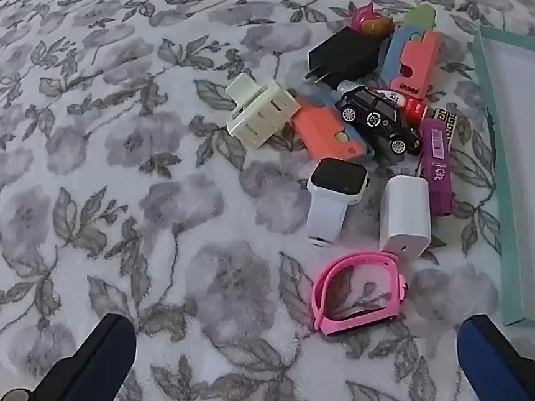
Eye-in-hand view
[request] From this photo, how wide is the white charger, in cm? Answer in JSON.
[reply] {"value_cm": 3.1}
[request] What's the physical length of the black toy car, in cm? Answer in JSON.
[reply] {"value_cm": 7.0}
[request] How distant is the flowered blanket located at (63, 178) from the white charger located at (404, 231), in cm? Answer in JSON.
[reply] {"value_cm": 28.4}
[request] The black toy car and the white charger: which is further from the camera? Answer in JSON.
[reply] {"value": "black toy car"}
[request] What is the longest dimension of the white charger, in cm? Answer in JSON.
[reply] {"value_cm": 5.4}
